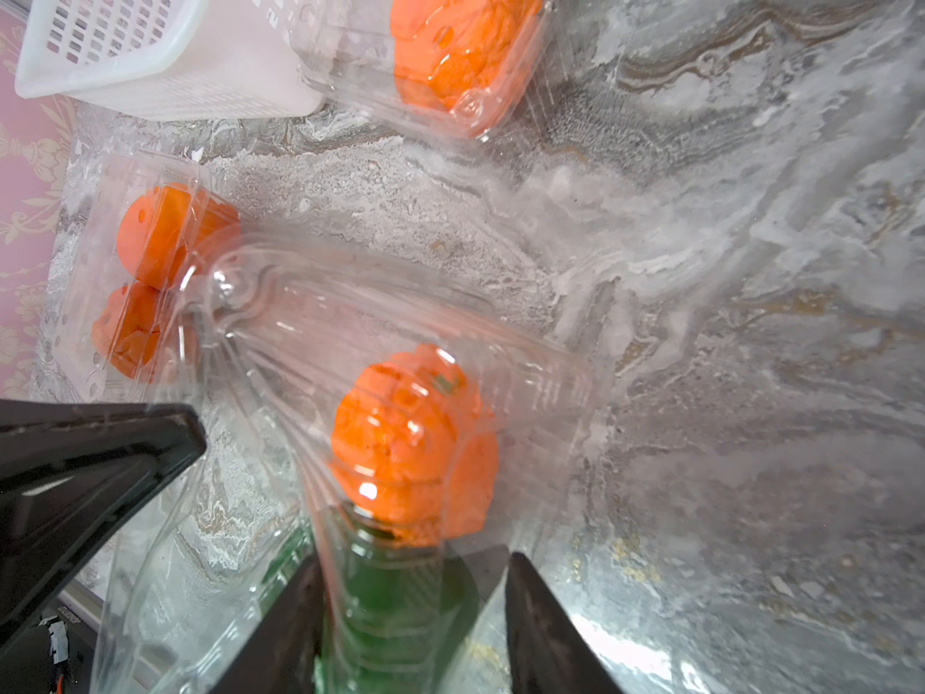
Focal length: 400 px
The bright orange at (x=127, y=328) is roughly 4.6 cm across.
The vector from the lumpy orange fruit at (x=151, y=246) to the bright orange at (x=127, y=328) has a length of 5.2 cm.
